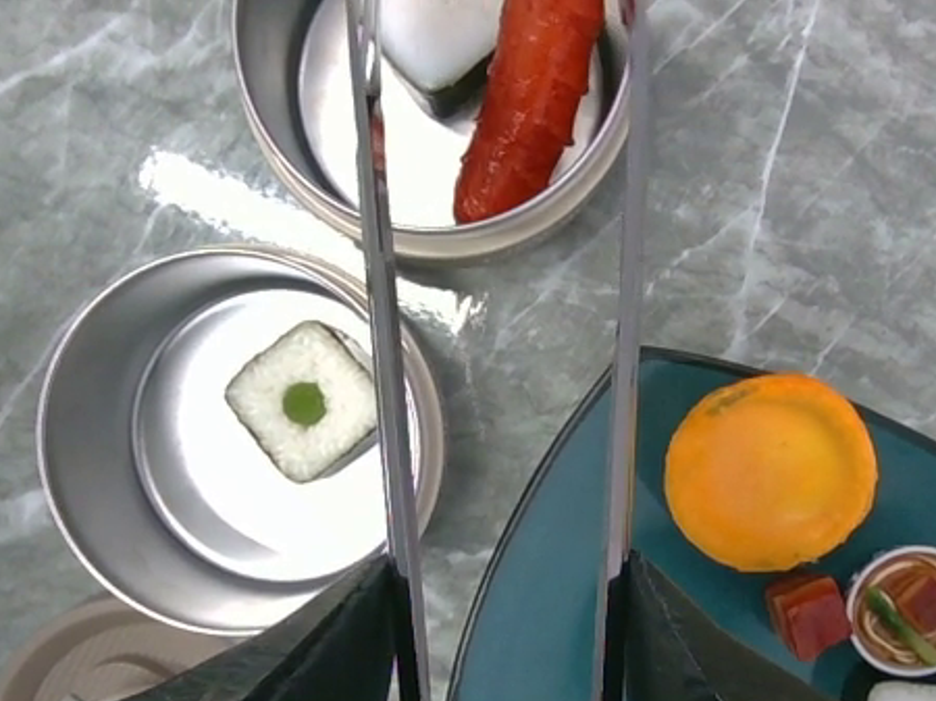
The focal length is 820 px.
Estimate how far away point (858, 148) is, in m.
0.275
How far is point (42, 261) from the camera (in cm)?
27.7
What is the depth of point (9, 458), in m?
0.284
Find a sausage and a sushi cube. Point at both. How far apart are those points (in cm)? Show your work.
Sausage: at (550, 30), depth ≈ 22.1 cm
Sushi cube: at (304, 396), depth ≈ 25.3 cm
Offset across the image ≈ 12.3 cm
Depth offset = 25.3 - 22.1 = 3.2 cm
Distance = √(offset across the image² + depth offset²) = √(12.3² + 3.2²) = 12.7 cm
